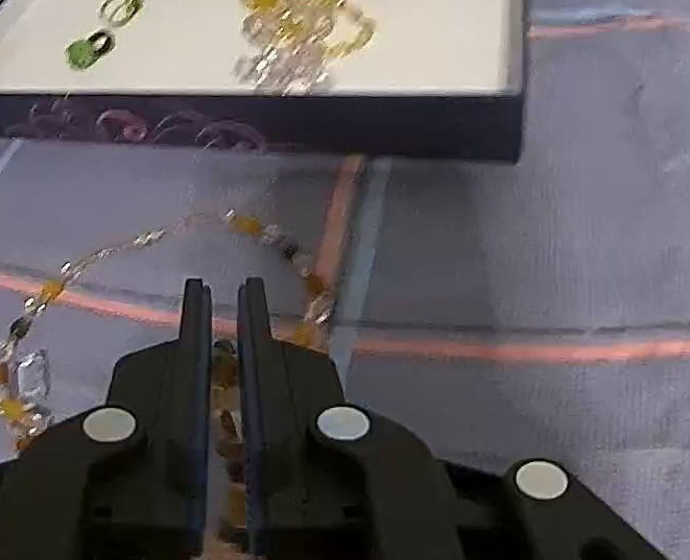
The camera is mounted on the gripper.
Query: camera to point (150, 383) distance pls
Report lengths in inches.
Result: 3.5
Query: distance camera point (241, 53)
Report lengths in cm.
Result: 27.2
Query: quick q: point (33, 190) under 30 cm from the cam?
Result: Yep
